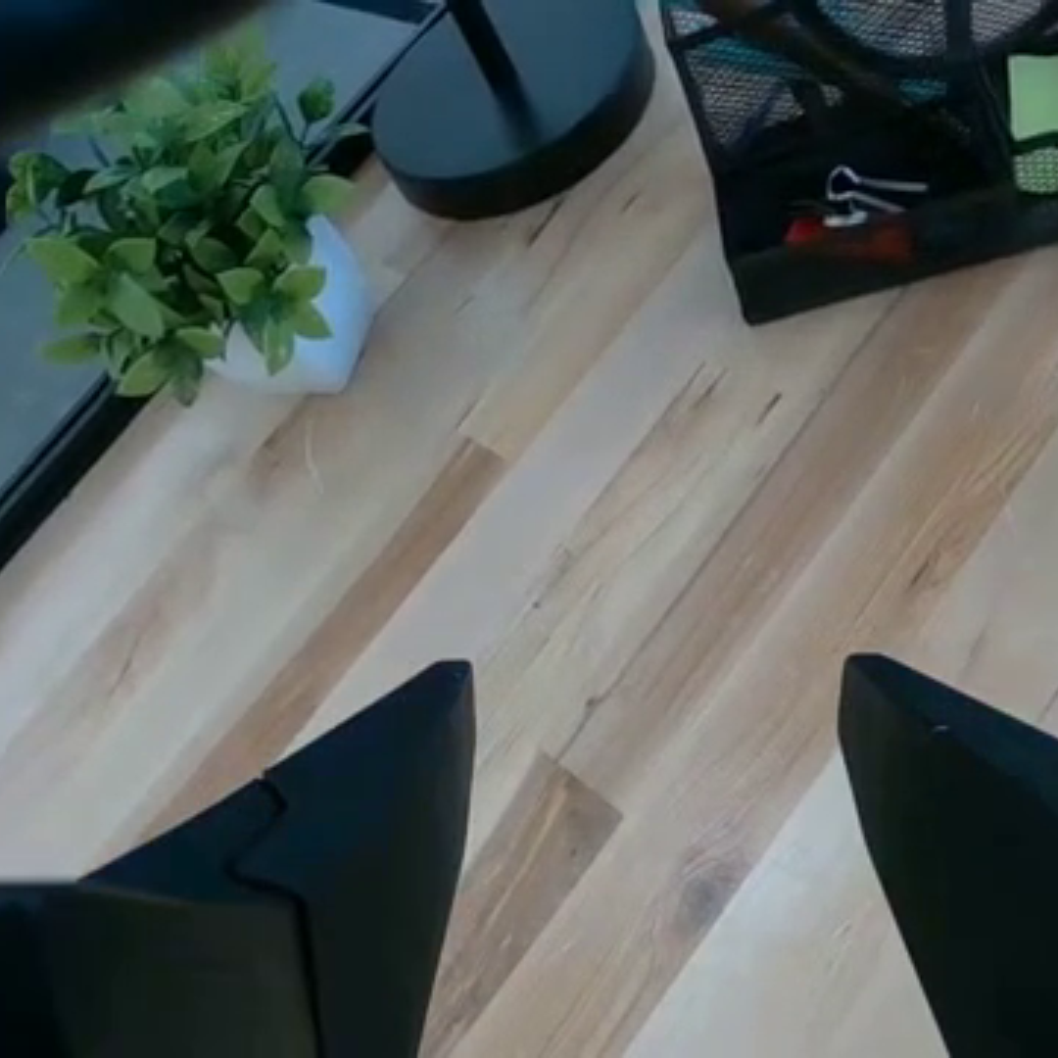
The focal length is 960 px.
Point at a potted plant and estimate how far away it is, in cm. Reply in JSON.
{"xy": [189, 248], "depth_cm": 35.9}
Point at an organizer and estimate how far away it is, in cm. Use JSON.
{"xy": [789, 121], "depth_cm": 38.1}
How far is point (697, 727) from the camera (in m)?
0.323
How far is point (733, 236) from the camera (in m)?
0.391
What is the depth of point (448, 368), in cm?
44.5
